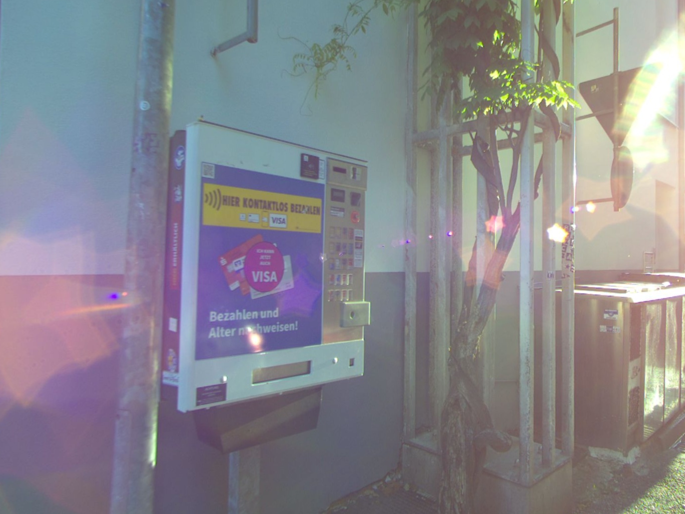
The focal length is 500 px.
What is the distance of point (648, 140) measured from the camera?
696 centimetres

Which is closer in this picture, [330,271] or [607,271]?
[330,271]

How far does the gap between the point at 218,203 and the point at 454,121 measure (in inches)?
75.1

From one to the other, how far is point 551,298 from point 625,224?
106 inches

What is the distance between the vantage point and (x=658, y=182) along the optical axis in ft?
24.0

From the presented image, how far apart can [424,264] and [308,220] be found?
1551mm

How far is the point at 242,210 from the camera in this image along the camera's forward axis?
77.1 inches

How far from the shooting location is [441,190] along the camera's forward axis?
3.70 meters

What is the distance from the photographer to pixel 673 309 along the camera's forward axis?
4.49 metres

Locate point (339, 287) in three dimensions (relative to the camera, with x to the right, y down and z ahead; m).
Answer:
(-0.02, 0.18, 2.95)

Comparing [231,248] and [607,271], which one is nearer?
[231,248]

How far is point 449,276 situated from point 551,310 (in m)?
1.96

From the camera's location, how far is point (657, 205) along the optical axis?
23.9 ft

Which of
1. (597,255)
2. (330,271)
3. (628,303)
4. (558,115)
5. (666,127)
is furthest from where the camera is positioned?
(666,127)

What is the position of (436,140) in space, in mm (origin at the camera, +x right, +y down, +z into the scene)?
(632, -747, 3284)

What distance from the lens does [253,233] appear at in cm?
200

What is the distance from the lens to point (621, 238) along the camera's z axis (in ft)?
20.5

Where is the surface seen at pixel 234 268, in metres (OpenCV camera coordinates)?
(-0.41, 0.04, 1.89)

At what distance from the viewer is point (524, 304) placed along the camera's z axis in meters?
4.48

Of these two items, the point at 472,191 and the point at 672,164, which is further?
the point at 672,164

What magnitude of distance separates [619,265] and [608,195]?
5.25ft

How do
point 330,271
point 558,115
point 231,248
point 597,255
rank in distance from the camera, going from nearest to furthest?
1. point 231,248
2. point 330,271
3. point 558,115
4. point 597,255

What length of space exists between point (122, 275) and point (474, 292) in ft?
8.84
